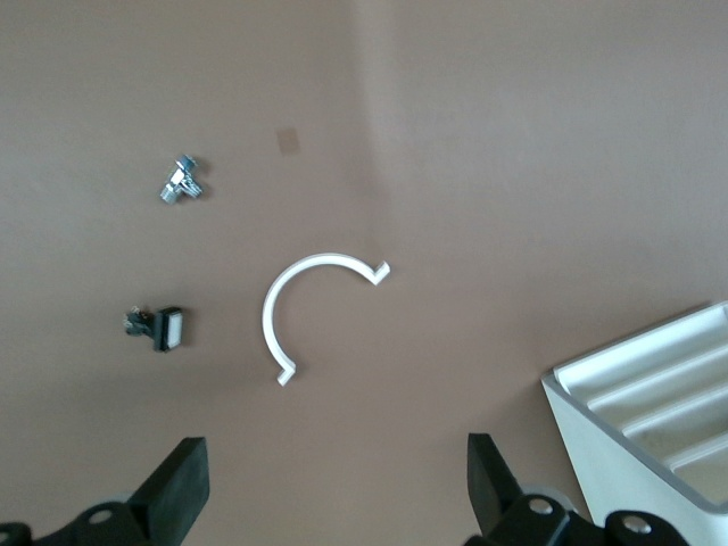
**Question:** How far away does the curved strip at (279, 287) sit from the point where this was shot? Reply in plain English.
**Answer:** About 54.5cm from the camera.

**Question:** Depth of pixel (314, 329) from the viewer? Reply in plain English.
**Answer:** Estimated at 56.1cm.

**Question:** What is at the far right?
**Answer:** A pale, ridged open tray or bin

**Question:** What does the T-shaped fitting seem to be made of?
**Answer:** Shiny metal

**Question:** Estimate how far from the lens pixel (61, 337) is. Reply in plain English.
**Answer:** Roughly 53.9cm.

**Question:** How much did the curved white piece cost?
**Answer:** Can't tell from the photo

